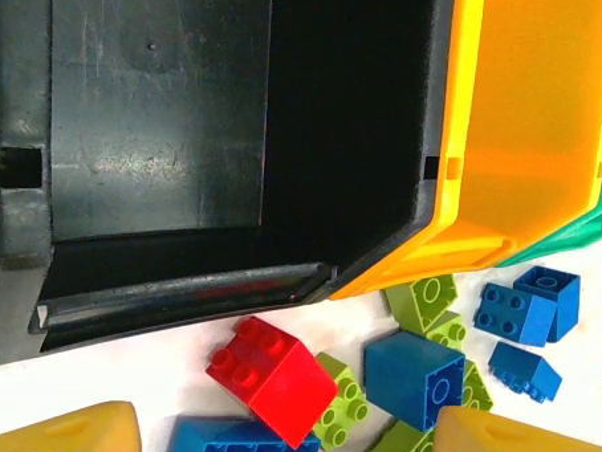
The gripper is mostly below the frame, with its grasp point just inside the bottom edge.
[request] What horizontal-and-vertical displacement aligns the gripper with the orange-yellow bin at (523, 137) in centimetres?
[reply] Depth aside, aligning with the orange-yellow bin at (523, 137) needs a move of 11.4 cm to the right and 0.7 cm up.
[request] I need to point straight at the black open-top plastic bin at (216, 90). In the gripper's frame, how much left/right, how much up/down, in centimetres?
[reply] The sideways and vertical offset from the gripper's axis to the black open-top plastic bin at (216, 90) is 2.6 cm to the left and 3.7 cm up.
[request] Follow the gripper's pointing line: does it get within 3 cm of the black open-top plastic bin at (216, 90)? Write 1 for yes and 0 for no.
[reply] 0
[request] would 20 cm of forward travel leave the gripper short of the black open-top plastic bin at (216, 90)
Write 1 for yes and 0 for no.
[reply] 0
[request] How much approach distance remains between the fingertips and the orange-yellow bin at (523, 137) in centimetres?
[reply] The gripper's remaining advance to be level with the orange-yellow bin at (523, 137) is 17.9 cm.
